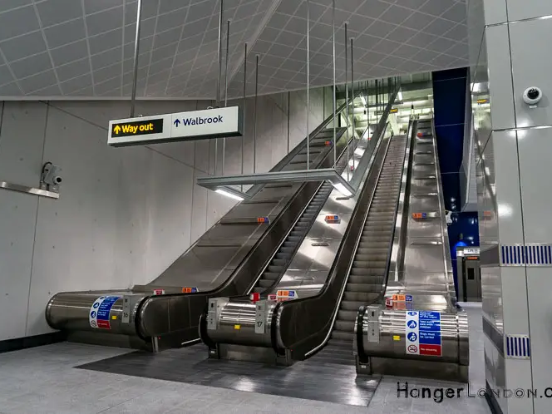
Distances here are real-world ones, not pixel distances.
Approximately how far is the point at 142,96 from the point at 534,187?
7299mm

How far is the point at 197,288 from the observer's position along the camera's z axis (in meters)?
8.49

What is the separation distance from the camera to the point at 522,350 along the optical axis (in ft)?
11.3

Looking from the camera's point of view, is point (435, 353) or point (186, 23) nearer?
point (435, 353)

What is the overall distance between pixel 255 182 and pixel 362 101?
17.3m

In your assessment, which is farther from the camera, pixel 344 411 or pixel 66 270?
pixel 66 270

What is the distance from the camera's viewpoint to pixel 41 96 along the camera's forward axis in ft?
21.9

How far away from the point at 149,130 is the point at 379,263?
618 centimetres

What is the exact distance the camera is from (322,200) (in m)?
13.2

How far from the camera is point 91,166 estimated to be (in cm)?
815

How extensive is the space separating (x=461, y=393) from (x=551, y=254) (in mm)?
2096

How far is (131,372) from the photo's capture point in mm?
5418

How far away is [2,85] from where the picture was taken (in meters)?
5.94

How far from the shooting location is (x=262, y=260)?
32.9ft

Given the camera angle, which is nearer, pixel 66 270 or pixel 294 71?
pixel 66 270

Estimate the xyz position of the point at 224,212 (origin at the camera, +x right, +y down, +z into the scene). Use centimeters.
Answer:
(-156, 16, 1263)

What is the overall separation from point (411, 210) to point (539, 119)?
7.67m

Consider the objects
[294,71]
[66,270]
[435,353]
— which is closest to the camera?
[435,353]

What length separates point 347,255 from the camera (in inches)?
379

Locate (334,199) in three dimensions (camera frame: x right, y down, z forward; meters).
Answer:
(1.70, -0.21, 12.18)

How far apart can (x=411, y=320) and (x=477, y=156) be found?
216 cm

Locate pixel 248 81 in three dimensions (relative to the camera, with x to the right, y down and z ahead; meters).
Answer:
(-0.69, -3.12, 10.41)

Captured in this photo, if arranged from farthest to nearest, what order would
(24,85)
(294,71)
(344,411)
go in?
(294,71)
(24,85)
(344,411)
